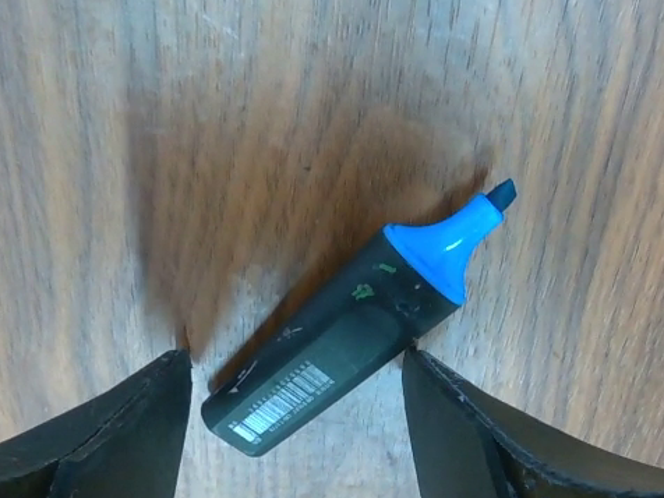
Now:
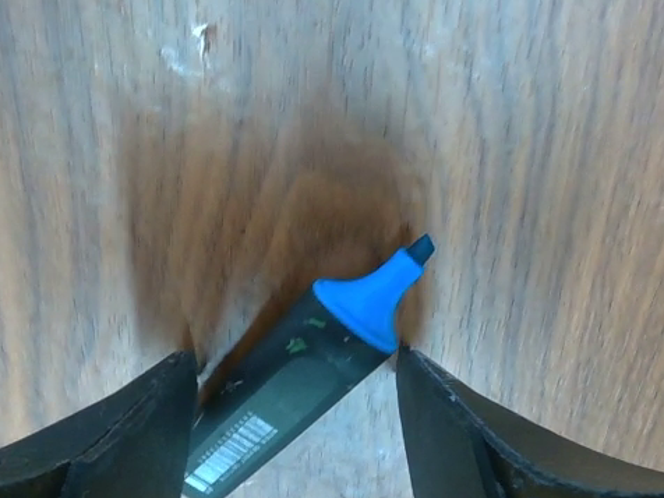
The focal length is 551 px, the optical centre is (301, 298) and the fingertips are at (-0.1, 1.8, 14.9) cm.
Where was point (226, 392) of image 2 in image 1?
[284, 339]
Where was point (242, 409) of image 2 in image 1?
[299, 357]
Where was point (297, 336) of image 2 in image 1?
[365, 283]
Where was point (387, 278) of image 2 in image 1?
[463, 224]
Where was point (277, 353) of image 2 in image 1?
[341, 299]
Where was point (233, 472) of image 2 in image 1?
[284, 422]
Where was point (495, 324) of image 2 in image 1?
[565, 279]
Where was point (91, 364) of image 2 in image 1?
[140, 306]
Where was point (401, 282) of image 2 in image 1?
[478, 229]
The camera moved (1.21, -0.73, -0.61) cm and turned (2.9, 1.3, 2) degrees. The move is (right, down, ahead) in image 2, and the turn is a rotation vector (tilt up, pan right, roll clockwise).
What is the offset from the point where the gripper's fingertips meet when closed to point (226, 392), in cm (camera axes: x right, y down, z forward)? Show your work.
Same point in image 1: (284, 339)
Lens distortion: small
With the camera's turn undone = (284, 339) rotated by (-2.9, -1.3, -2) degrees = (273, 368)
Shift in x = 273 - 226 = 47 px
Pixels from centre = 273 - 301 = -28 px
Depth = (focal length * move right - pixels from centre * move ahead) / shift = (551 * 1.21 - (-28) * (-0.61)) / 47 = (666.71 - 17.08) / 47 = 649.63 / 47 = 13.8 cm
Right of the camera = (x - centre x) * depth / focal length = (226 - 301) * 13.8 / 551 = -1.9 cm
Down from the camera = (y - centre y) * depth / focal length = (392 - 298) * 13.8 / 551 = 2.4 cm
Offset = (right, down, depth) - fingertips = (-1.9, 2.4, 13.8) - (-0.1, 1.8, 14.9) = (-1.8, 0.6, -1.1) cm
Between the fingers? yes
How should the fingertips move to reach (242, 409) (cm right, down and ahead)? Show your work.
Same point in image 1: (299, 357)
Lens distortion: small
With the camera's turn undone = (299, 357) rotated by (-2.9, -1.3, -2) degrees = (289, 386)
Shift in x = 289 - 242 = 47 px
Pixels from centre = 289 - 301 = -12 px
Depth = (focal length * move right - pixels from centre * move ahead) / shift = (551 * 1.21 - (-12) * (-0.61)) / 47 = (666.71 - 7.32) / 47 = 659.39 / 47 = 14.0 cm
Right of the camera = (x - centre x) * depth / focal length = (242 - 301) * 14.0 / 551 = -1.5 cm
Down from the camera = (y - centre y) * depth / focal length = (409 - 298) * 14.0 / 551 = 2.8 cm
Offset = (right, down, depth) - fingertips = (-1.5, 2.8, 14.0) - (-0.1, 1.8, 14.9) = (-1.4, 1.0, -0.9) cm
Between the fingers? yes
